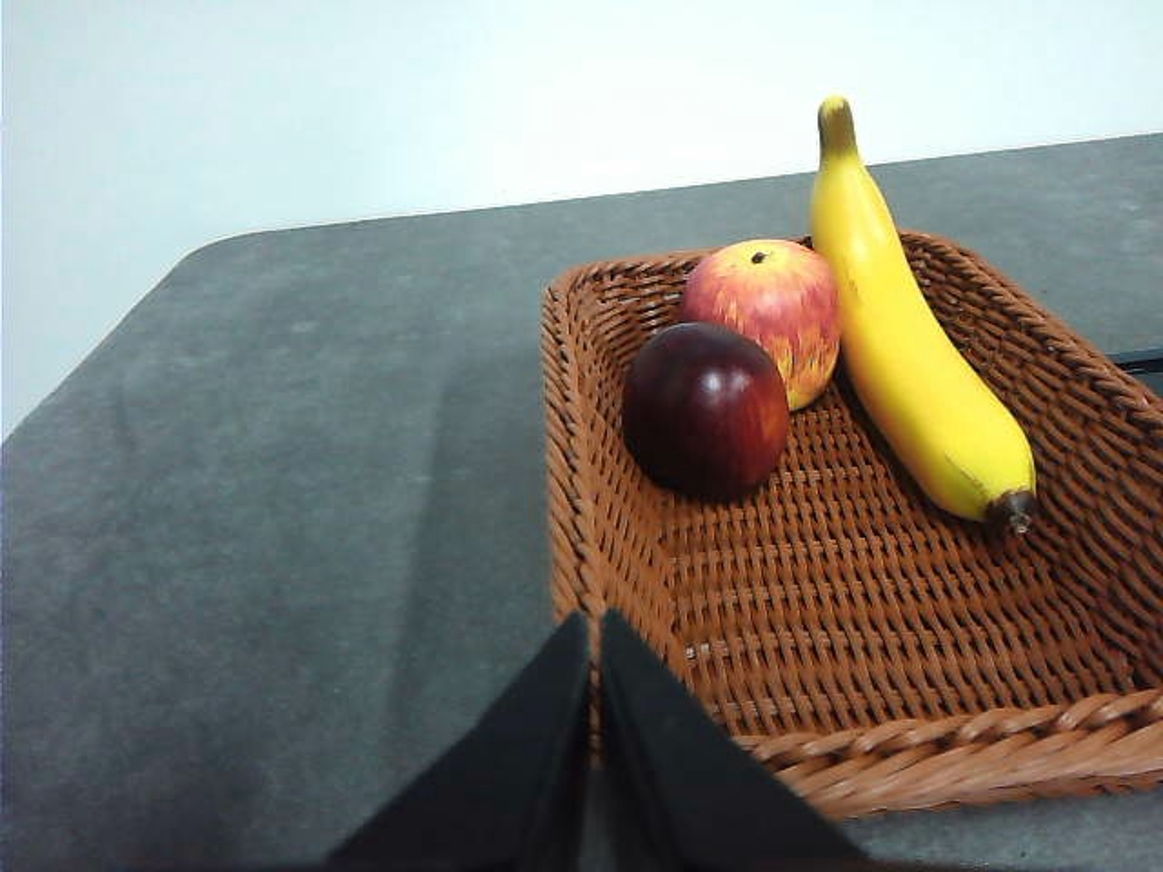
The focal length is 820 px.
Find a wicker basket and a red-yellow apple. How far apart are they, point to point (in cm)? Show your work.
Wicker basket: at (873, 636), depth ~ 26.2 cm
Red-yellow apple: at (767, 315), depth ~ 33.1 cm
Gap across the image ~ 11.4 cm
Depth gap = 33.1 - 26.2 = 6.9 cm
Distance = sqrt(gap across the image**2 + depth gap**2) = sqrt(11.4**2 + 6.9**2) = 13.3 cm
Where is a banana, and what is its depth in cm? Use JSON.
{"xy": [909, 347], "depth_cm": 33.1}
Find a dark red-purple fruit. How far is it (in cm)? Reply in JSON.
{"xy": [707, 409], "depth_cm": 29.5}
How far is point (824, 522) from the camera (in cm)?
30.9
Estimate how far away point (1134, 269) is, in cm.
49.7
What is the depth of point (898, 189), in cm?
66.1
